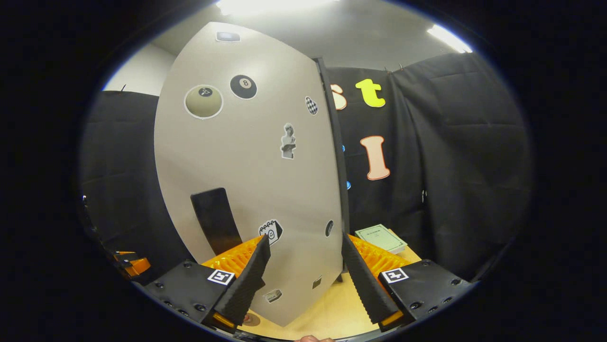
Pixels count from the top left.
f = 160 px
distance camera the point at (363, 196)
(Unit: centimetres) 89.7 centimetres.
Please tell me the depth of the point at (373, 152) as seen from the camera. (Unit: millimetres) 888 millimetres.
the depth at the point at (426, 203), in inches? 28.6 inches.
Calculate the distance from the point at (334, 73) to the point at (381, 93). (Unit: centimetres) 38.4 centimetres.
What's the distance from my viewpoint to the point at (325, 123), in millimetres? 335 millimetres.
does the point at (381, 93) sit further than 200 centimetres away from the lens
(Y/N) N.
